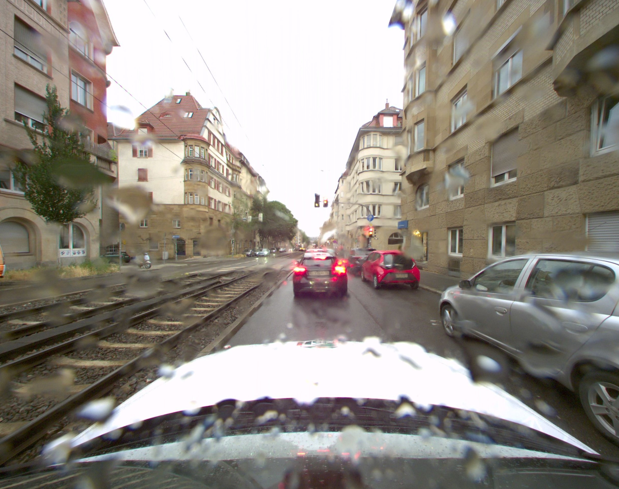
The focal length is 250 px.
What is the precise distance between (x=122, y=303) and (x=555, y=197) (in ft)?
40.9

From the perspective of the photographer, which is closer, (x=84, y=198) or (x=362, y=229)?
(x=84, y=198)

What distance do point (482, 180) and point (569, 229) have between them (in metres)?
4.05

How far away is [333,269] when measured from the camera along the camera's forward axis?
769 cm

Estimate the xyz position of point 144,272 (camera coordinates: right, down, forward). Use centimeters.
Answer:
(-1036, 175, 1556)

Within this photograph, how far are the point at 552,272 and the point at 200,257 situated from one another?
37.7 metres

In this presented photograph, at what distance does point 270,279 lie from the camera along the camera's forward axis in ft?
41.9

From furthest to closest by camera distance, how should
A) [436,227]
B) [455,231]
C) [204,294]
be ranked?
[436,227] → [455,231] → [204,294]

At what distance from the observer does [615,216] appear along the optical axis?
5558 millimetres

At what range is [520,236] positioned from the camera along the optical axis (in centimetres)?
801

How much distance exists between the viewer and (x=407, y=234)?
18.0 meters

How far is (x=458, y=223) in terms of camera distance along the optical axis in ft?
37.5

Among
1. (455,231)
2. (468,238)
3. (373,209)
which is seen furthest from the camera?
(373,209)

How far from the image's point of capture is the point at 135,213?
35012 mm

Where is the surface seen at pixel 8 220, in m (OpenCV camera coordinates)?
(-16.17, -1.24, 13.51)

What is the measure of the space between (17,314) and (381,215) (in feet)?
110

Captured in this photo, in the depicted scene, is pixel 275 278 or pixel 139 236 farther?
pixel 139 236

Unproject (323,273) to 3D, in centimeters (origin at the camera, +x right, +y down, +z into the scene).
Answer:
(43, 89, 763)

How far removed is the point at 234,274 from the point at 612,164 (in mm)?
15951

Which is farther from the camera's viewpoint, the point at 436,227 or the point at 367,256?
the point at 436,227

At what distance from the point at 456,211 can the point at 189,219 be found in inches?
1307

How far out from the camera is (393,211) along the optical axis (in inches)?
1345

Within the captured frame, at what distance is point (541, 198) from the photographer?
23.8 ft
